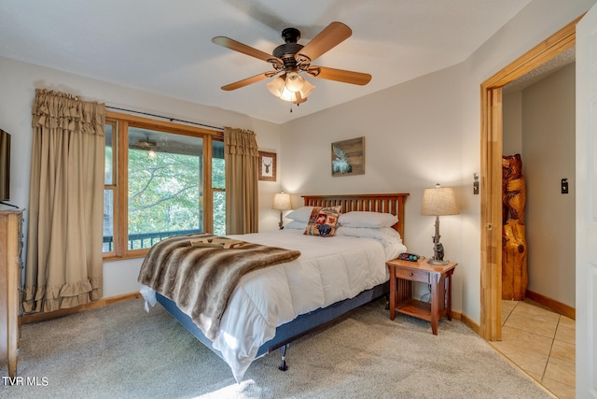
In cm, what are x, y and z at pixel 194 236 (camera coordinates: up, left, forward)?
(-41, 115, 293)

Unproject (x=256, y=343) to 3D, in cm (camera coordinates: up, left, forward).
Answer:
(-88, 25, 162)

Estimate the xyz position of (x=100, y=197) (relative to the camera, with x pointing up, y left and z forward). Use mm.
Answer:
(22, 2291, 3049)

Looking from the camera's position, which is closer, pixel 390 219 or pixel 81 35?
pixel 81 35

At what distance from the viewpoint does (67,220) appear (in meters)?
2.79

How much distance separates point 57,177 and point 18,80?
103 centimetres

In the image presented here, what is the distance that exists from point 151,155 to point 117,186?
0.60m

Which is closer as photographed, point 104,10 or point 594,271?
point 594,271

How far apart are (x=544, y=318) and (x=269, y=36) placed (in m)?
3.88

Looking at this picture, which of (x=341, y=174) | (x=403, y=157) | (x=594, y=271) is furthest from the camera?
(x=341, y=174)

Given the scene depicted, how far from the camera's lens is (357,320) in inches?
106

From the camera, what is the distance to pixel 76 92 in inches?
117

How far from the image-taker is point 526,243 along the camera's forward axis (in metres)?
3.28

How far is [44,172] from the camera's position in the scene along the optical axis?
2.70 m

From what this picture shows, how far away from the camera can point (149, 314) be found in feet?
9.33

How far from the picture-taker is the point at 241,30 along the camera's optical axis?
7.13 ft

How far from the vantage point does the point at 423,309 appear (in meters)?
2.67

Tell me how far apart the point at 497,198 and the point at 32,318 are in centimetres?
466

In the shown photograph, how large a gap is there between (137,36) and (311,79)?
5.74 ft

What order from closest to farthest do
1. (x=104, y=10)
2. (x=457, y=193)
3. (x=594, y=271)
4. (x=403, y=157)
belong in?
(x=594, y=271) < (x=104, y=10) < (x=457, y=193) < (x=403, y=157)

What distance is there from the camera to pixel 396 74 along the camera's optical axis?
3.01 metres

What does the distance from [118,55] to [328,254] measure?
9.18 ft

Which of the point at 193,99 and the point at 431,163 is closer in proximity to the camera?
the point at 431,163
